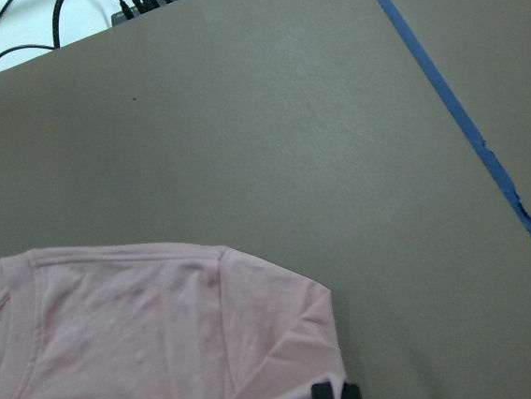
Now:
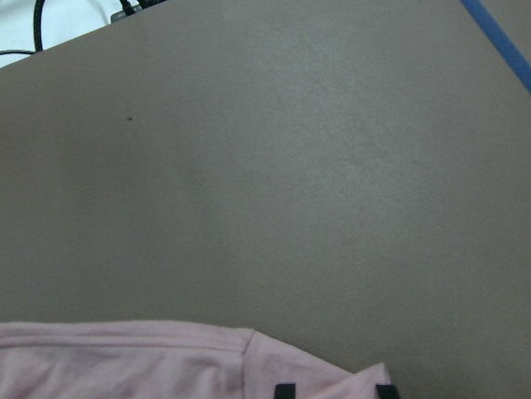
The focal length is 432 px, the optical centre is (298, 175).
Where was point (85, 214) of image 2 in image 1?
[102, 170]
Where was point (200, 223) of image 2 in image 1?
[188, 174]
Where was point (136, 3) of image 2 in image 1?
[132, 5]
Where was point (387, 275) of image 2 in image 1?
[320, 207]
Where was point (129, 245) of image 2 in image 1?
[136, 191]
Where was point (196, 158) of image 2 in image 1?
[185, 128]
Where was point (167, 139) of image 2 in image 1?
[162, 114]
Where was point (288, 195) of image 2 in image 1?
[252, 154]
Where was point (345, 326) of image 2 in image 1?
[290, 241]
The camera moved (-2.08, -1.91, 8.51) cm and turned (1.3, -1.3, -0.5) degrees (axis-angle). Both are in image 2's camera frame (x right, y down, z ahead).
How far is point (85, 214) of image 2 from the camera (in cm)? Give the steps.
Same point in image 1: (102, 170)
Lens distortion: small
Corrected for the turn = (102, 170) rotated by (-1.3, 1.3, 0.5) degrees = (114, 178)
Parallax in y = 178 − 214 = -36 px
Pixels from centre = 178 − 175 = 3 px
Depth = (focal length × move down − pixels from centre × move ahead) ÷ parallax = (432 × (-1.91) − 3 × 8.51) ÷ (-36) = (-825.12 − 25.53) ÷ (-36) = -850.65 ÷ (-36) = 23.6 cm
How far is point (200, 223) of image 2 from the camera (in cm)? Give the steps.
Same point in image 1: (188, 174)
Lens distortion: small
Corrected for the turn = (188, 174) rotated by (-1.3, 1.3, 0.5) degrees = (198, 183)
Parallax in y = 183 − 223 = -40 px
Pixels from centre = 183 − 175 = 8 px
Depth = (focal length × move down − pixels from centre × move ahead) ÷ parallax = (432 × (-1.91) − 8 × 8.51) ÷ (-40) = (-825.12 − 68.08) ÷ (-40) = -893.2 ÷ (-40) = 22.3 cm
